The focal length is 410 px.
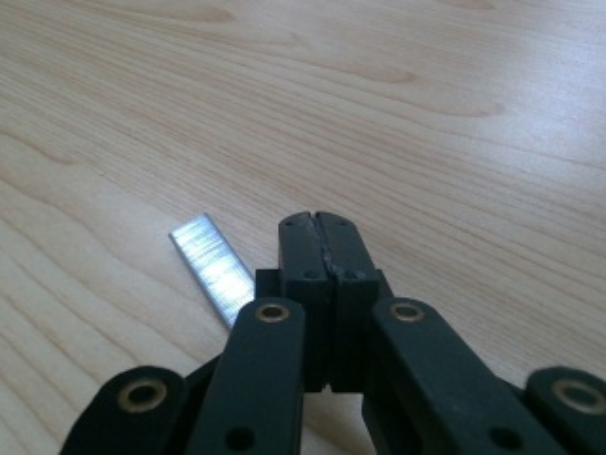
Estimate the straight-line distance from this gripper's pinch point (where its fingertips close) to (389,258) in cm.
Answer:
2.3

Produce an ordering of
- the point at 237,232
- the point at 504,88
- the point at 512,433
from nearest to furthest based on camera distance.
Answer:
the point at 512,433, the point at 237,232, the point at 504,88

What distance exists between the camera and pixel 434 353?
0.203 ft

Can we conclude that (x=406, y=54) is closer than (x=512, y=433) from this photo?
No

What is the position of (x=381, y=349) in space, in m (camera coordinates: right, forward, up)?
(0.013, 0.068, -0.020)

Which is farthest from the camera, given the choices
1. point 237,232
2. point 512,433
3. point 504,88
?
point 504,88

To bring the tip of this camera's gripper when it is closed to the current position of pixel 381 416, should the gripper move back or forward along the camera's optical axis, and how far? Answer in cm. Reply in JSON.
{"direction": "back", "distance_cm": 4.2}

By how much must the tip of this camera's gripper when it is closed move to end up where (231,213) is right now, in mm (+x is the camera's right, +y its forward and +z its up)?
(-25, 15, 11)

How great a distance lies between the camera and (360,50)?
167 millimetres

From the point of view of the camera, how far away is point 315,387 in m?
0.081

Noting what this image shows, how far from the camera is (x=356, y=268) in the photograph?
3.08 inches

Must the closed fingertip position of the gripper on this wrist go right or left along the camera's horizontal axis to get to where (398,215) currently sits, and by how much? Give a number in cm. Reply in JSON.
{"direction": "right", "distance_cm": 2.6}

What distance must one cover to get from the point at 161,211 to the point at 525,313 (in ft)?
0.355

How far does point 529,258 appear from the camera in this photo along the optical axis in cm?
11.9

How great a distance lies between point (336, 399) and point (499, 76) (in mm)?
132

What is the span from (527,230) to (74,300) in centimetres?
13.3

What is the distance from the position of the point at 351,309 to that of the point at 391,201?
61mm

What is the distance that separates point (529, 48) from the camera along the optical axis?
0.544 feet

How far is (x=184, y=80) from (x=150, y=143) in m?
0.033

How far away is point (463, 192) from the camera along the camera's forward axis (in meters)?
0.131

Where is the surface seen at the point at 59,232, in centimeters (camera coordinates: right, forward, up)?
(-7.7, 12.5, -0.1)

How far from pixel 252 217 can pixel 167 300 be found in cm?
3.5

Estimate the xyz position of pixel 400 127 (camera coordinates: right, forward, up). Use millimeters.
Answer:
(34, 145, 35)

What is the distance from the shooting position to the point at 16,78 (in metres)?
0.162

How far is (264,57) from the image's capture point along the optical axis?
0.542ft

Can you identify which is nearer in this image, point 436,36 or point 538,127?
point 538,127

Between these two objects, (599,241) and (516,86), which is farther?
(516,86)
